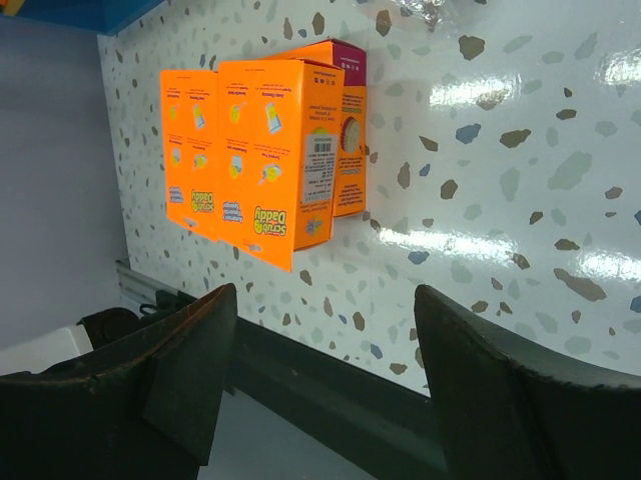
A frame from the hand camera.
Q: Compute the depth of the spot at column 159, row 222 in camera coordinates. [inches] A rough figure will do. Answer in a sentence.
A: The spot at column 159, row 222 sits 25 in from the camera.
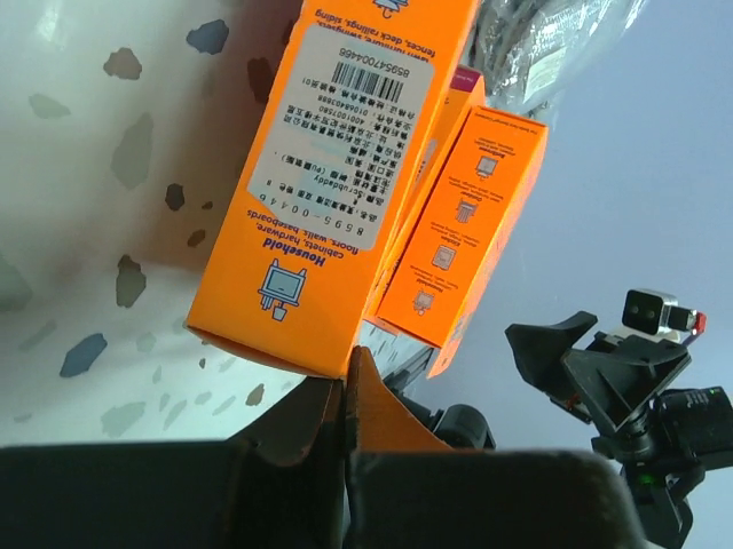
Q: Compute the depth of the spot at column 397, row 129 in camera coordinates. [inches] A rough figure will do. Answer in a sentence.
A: The spot at column 397, row 129 sits 4 in from the camera.
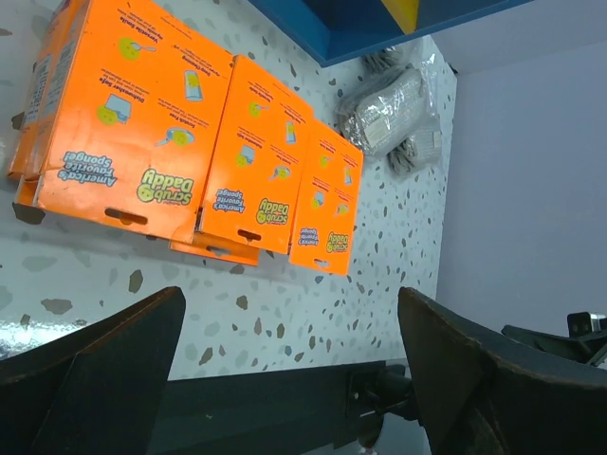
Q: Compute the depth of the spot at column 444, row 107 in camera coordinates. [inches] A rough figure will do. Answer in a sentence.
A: The spot at column 444, row 107 sits 35 in from the camera.
